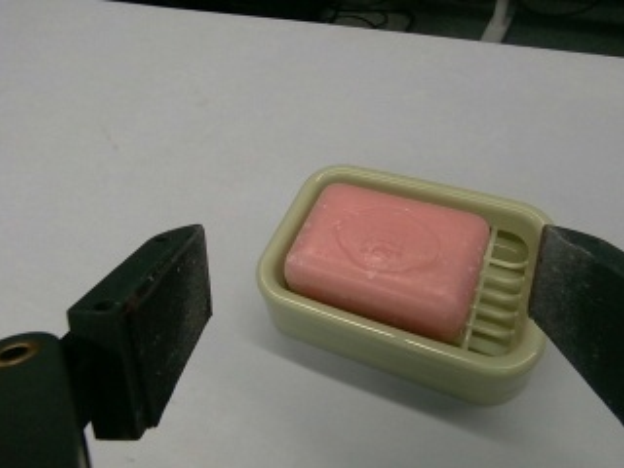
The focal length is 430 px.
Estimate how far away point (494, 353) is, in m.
0.169
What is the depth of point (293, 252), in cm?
17.9
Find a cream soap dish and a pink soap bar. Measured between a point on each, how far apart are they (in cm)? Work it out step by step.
Cream soap dish: pixel (390, 342), depth ≈ 16.5 cm
Pink soap bar: pixel (389, 256), depth ≈ 17.0 cm
Gap across the image ≈ 3.3 cm
Depth gap = 17.0 − 16.5 = 0.5 cm
Straight-line distance = √(gap across the image² + depth gap²) = √(3.3² + 0.5²) = 3.3 cm
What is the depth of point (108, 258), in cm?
24.6
